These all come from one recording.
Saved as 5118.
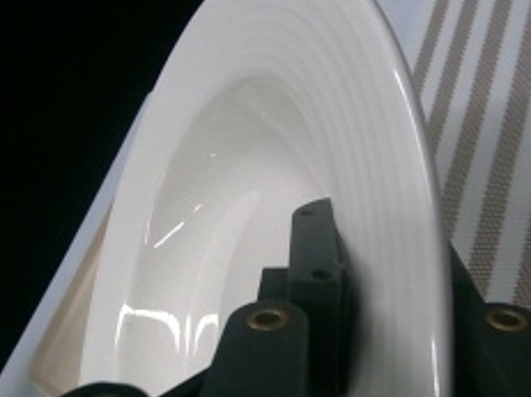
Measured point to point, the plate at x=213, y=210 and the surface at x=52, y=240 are 115.9 cm apart.
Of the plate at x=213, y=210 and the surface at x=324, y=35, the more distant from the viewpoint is the plate at x=213, y=210.
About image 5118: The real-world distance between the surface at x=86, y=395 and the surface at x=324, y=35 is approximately 7.5 cm.
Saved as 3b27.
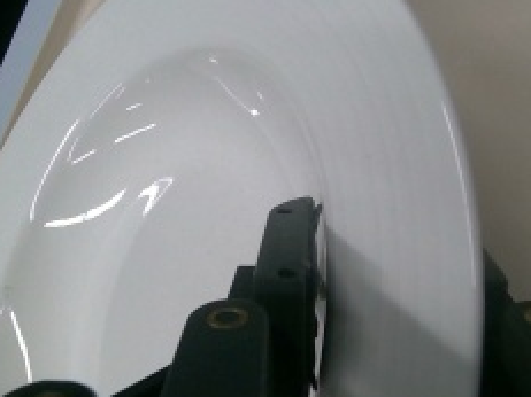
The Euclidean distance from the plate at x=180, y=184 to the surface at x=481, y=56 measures 10.0 cm.
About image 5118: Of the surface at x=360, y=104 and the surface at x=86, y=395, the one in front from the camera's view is the surface at x=86, y=395.
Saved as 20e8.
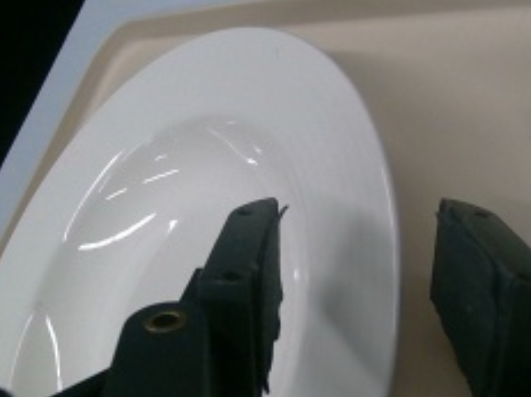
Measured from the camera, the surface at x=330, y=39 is 19.7 cm away.
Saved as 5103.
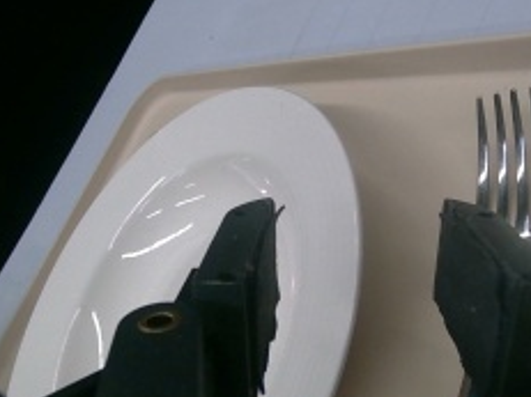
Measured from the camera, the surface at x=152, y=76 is 43.9 cm away.
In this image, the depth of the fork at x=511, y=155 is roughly 15.9 cm.
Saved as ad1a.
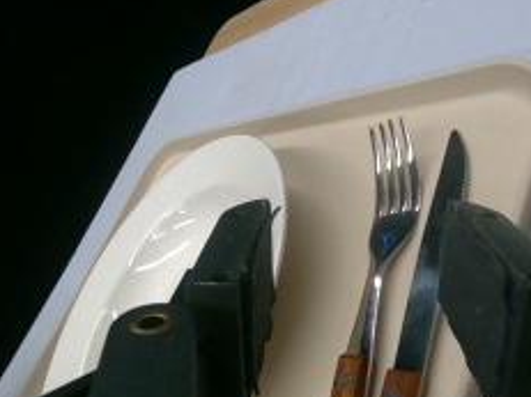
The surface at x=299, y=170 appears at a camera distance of 29.2 cm.
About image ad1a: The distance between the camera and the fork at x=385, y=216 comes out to 21.4 cm.
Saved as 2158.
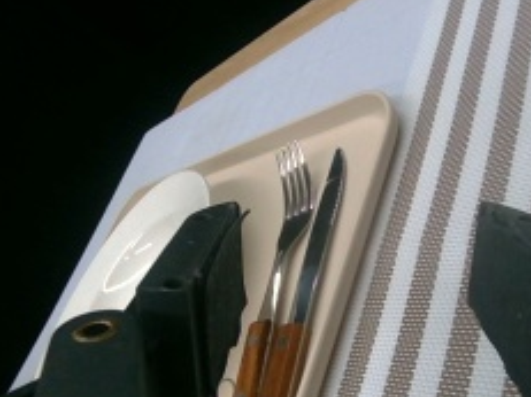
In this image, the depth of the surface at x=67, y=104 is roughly 125.9 cm.
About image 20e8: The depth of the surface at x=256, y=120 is 16.4 cm.
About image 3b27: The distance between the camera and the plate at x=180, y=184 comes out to 16.9 cm.
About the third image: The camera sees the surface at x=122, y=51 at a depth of 33.6 cm.
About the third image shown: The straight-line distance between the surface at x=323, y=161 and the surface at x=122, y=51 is 24.7 cm.
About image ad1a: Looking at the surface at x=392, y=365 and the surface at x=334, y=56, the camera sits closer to the surface at x=392, y=365.
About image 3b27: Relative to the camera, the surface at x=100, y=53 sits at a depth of 18.2 cm.
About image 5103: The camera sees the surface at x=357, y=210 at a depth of 14.8 cm.
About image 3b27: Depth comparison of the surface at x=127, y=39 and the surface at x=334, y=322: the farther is the surface at x=127, y=39.
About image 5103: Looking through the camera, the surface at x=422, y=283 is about 16.0 cm away.
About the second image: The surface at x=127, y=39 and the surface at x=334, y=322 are 13.1 cm apart.
